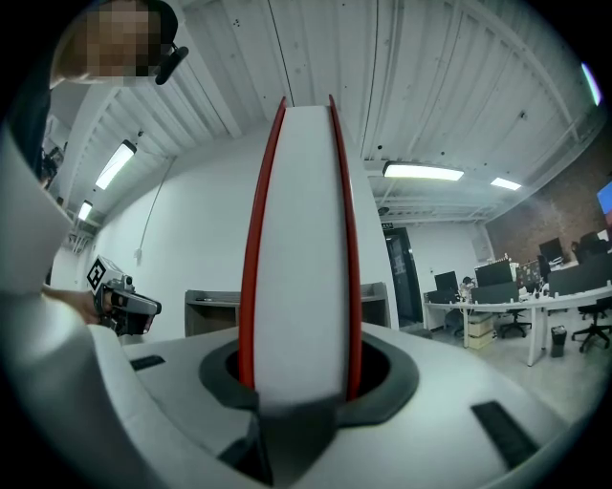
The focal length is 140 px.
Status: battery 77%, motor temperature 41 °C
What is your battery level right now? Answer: 77%
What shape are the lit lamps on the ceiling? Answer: Long, thin rectangles
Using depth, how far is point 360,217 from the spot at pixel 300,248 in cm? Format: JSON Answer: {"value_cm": 72.3}
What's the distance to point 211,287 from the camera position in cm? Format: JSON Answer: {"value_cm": 71.2}
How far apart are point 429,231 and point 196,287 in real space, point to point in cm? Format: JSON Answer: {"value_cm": 451.7}
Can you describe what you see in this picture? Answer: A fisheye view of a white-walled office with a tall white shape flanked by two red strips in the middle, a person wearing a cap on the left, and desks with monitors on the right.
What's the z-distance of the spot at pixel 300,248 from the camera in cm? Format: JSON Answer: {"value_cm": 6.1}
